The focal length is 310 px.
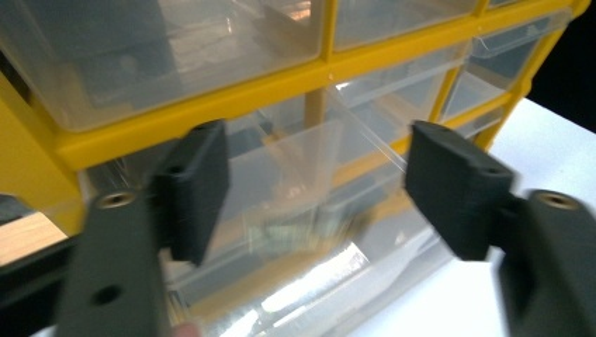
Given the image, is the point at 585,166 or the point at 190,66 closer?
the point at 190,66

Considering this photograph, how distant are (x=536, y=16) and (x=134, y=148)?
0.289 m

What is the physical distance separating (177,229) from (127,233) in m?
0.019

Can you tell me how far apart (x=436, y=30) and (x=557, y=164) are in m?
0.360

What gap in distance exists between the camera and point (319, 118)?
0.587 ft

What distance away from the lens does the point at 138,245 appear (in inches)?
2.34

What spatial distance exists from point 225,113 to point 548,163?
46.5cm

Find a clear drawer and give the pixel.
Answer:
(295, 174)

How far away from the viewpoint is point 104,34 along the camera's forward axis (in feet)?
0.357

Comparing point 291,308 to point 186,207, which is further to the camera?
point 291,308

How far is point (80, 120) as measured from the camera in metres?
0.120

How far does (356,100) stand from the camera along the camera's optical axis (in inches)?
7.11

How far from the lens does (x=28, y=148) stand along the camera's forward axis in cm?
10.8

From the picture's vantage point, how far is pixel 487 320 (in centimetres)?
26.9

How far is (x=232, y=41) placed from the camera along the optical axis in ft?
0.428

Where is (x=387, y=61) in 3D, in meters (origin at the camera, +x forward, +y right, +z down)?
(0.171, 0.051, -0.060)

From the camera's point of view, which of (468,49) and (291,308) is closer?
(468,49)

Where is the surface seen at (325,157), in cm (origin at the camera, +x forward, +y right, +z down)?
(19.7, 1.9, -0.6)
